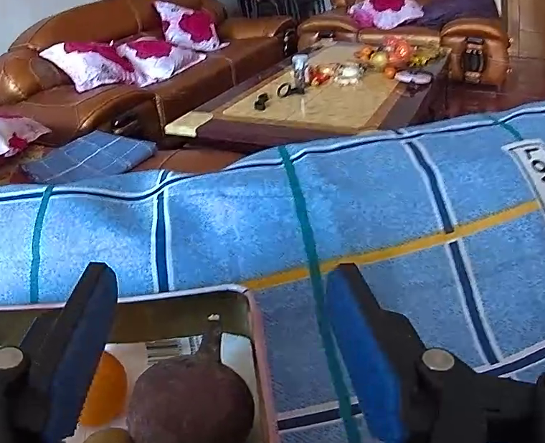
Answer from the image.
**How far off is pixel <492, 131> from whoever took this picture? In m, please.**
0.264 metres.

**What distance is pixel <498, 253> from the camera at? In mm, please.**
219 millimetres.

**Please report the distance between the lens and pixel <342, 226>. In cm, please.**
23.2 centimetres.

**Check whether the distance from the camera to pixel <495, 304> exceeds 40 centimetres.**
Nope.

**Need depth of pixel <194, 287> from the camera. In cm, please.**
22.5 centimetres.

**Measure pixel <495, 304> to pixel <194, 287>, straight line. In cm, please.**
15.8 centimetres.

